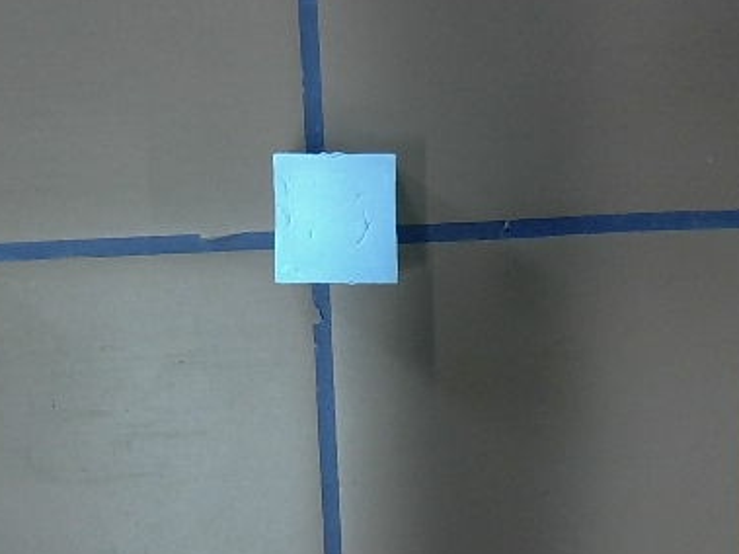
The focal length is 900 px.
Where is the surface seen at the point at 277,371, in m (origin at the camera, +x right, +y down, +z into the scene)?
(-0.051, 0.053, 0.499)

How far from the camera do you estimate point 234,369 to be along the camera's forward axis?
49.8 centimetres

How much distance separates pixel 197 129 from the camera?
488mm

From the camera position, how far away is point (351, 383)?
0.50 meters

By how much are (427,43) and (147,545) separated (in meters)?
0.32

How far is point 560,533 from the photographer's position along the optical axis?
1.659ft

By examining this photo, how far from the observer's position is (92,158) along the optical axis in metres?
0.49

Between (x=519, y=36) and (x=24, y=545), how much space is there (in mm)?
395

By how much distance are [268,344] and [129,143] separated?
0.13 m

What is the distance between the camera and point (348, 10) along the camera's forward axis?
48.3 cm

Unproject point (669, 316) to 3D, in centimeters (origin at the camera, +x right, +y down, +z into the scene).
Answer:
(16.4, 2.2, 49.6)

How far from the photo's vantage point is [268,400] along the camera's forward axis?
1.640 ft

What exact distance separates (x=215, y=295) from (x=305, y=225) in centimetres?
8.0

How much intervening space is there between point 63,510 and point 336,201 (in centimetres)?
24.0

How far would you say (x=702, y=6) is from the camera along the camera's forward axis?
483 mm

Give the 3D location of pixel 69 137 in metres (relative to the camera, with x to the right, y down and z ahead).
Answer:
(-0.161, -0.074, 0.488)

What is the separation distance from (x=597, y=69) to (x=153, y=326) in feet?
0.91

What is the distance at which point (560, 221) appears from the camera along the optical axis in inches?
19.37
